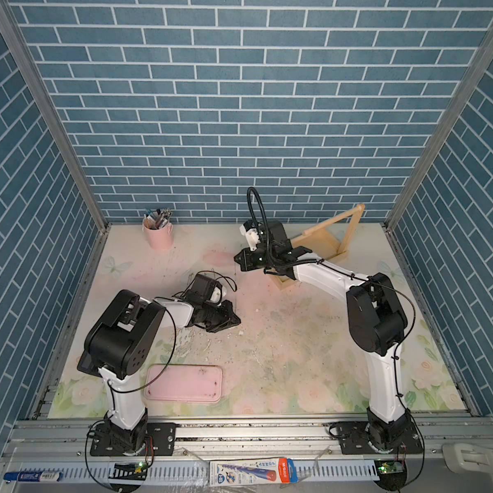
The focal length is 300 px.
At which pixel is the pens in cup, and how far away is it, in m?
(160, 218), 1.023 m
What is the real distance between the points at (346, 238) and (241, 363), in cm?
54.5
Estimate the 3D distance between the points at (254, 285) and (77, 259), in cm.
64.1
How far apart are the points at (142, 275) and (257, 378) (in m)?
0.529
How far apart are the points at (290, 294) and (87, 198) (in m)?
0.830
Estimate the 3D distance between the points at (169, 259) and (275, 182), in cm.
48.2
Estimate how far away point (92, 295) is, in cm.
103.3
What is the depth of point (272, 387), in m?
0.838
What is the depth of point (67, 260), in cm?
101.7
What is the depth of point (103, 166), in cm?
106.3
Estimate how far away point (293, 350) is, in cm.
90.7
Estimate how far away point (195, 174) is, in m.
1.084
